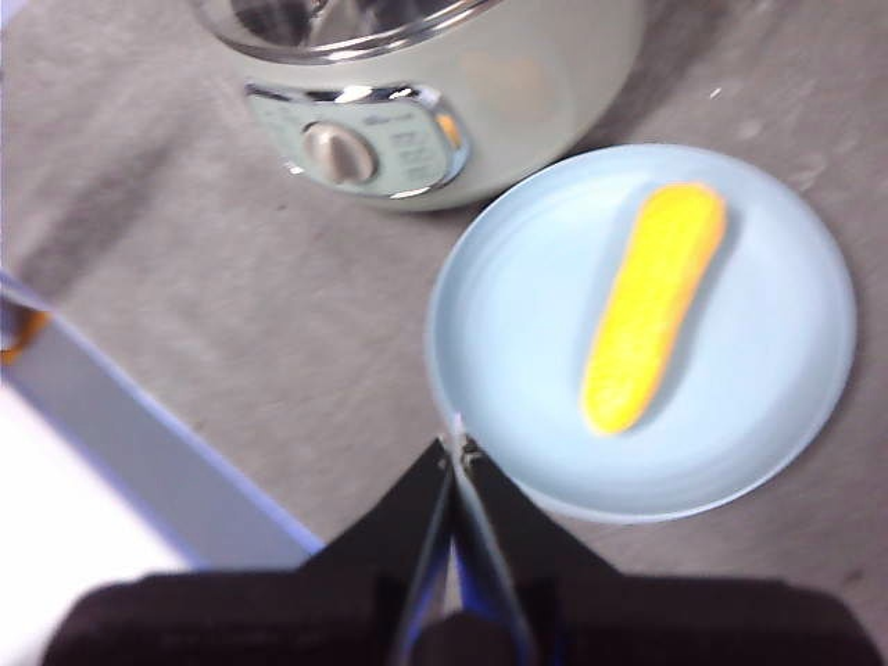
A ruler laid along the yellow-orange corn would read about 13.4 cm.
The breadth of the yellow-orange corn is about 3.5 cm.
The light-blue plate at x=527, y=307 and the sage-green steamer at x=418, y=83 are 13.0 cm apart.
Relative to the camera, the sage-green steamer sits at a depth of 29.1 cm.
